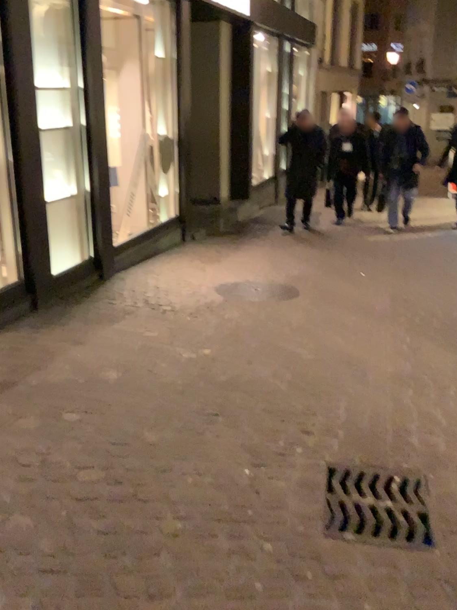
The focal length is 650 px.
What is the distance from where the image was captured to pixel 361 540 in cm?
222

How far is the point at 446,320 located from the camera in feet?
15.6

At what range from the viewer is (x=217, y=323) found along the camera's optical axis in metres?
4.44

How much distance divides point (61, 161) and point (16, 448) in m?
2.65

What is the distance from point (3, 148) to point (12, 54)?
62 centimetres

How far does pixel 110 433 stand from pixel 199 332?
1.48 m

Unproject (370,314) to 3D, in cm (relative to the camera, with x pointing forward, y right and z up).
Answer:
(481, 104, -7)

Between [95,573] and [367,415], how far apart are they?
5.28ft

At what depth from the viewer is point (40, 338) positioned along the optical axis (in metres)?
4.01

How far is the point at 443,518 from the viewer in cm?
236

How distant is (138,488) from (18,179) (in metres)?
2.71

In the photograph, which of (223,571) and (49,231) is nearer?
(223,571)

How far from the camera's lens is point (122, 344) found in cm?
398

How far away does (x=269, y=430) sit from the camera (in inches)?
116

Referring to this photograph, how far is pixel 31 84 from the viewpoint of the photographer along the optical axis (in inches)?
170

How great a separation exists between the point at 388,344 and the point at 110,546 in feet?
8.38

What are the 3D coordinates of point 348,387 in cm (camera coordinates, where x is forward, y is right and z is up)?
(346, 64, -44)

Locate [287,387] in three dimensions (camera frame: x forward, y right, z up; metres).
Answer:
(3.43, 0.31, -0.43)

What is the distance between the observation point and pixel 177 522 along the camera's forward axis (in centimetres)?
225
